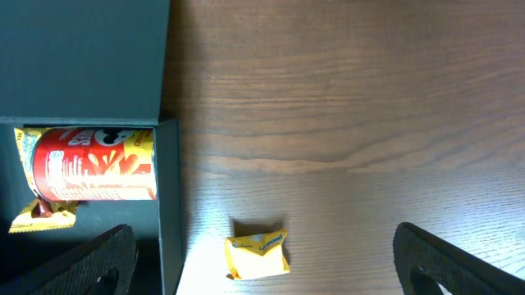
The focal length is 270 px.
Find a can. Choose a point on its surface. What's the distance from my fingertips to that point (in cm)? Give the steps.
Where the fingertips would meet: at (259, 243), depth ≈ 9.5 cm
Can: at (92, 163), depth ≈ 22.1 cm
Ahead = object depth - fingertip depth = 22.1 - 9.5 = 12.6 cm
Right of the fingertips ≈ -14.0 cm
Down from the fingertips ≈ -2.0 cm
Straight-line distance = sqrt(ahead^2 + right^2 + down^2) = sqrt(12.6^2 + (-14.0)^2 + (-2.0)^2) = 18.9 cm
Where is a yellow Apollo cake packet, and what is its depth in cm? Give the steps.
Location: (256, 259)
Edges: (226, 260), (282, 251)
Apparent span = sqrt((282 - 226)^2 + (260 - 251)^2) = 57 px
Physical span ≈ 6.4 cm
Distance from the camera = focal length * physical span / apparent span = 270 * 6.4 / 57 = 30.3 cm
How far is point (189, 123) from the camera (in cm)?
29.1
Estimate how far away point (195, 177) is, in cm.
30.3
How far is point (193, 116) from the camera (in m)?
0.290
